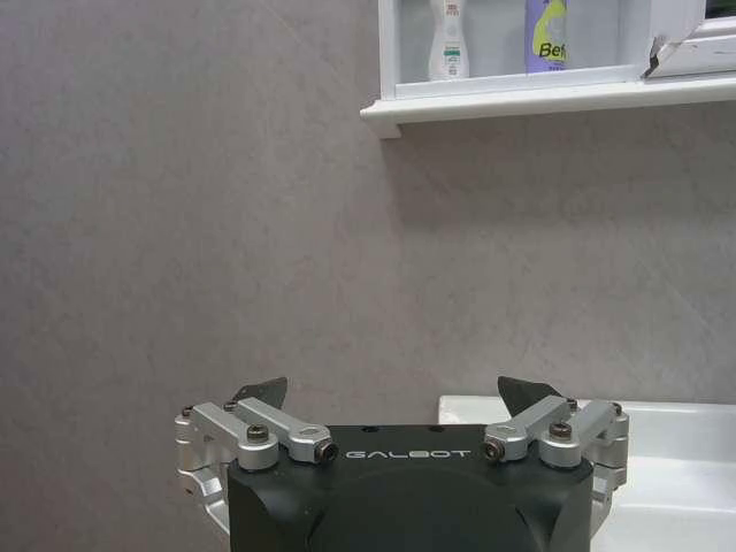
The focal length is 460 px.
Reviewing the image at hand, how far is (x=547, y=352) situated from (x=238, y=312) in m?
0.456

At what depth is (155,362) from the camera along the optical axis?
733 millimetres

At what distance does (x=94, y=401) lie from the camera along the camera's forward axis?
2.508 feet

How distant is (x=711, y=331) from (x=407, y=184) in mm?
436

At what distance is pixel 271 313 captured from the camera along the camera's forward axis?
26.97 inches

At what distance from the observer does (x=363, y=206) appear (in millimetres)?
635

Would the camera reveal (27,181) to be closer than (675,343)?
No

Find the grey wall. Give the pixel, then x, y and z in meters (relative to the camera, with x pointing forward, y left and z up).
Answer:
[230,230], at (0.679, 0.211, 0.078)

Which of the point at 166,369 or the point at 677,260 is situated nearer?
the point at 677,260

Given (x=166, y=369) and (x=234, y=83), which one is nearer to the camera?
(x=234, y=83)

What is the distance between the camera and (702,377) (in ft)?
1.911

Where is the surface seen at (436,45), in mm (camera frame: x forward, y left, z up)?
(528, -78, 279)

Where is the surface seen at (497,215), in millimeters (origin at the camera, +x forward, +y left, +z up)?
(602, -169, 89)

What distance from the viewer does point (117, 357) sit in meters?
0.744

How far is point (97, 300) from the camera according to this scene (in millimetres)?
736

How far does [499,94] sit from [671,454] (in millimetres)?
497

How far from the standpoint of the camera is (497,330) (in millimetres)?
624

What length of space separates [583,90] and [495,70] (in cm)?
15.4
